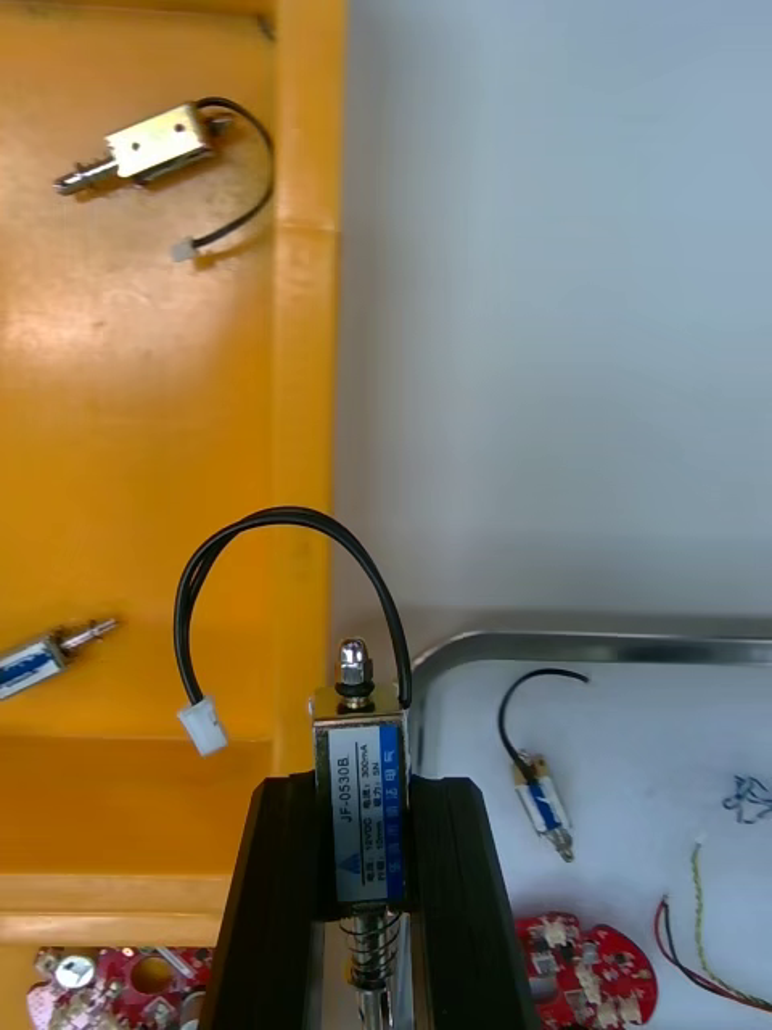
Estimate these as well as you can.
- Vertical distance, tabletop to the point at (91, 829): 45 mm
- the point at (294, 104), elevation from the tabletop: 68 mm
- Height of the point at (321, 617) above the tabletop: 66 mm
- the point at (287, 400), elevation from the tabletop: 67 mm
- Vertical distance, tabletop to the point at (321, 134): 68 mm
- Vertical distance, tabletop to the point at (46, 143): 0 mm
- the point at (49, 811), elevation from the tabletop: 37 mm
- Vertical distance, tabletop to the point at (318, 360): 67 mm
